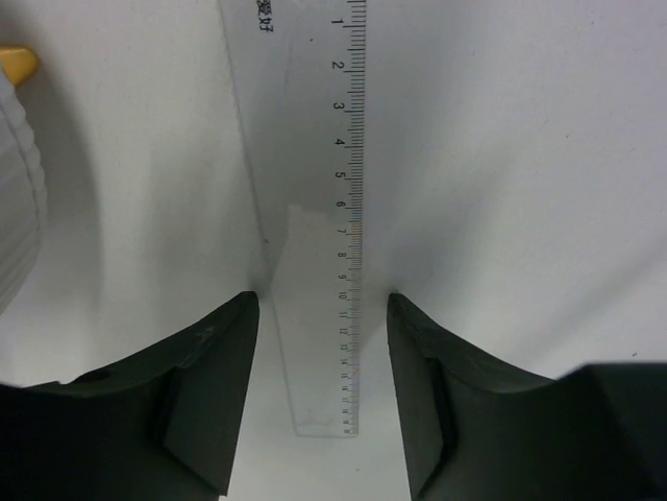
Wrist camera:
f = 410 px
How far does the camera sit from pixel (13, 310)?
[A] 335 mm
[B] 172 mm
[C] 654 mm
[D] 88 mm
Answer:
[B] 172 mm
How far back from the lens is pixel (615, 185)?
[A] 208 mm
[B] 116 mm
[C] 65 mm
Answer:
[B] 116 mm
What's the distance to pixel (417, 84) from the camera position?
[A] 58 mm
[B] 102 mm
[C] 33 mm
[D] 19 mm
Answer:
[B] 102 mm
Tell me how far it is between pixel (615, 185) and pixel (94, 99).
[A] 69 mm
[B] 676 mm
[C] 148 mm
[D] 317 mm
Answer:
[C] 148 mm
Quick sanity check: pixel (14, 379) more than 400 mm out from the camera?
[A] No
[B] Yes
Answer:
[A] No
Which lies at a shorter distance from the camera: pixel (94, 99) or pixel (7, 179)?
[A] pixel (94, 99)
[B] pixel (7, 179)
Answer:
[B] pixel (7, 179)
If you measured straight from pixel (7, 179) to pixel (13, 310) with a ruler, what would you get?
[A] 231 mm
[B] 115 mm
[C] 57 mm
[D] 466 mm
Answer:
[B] 115 mm
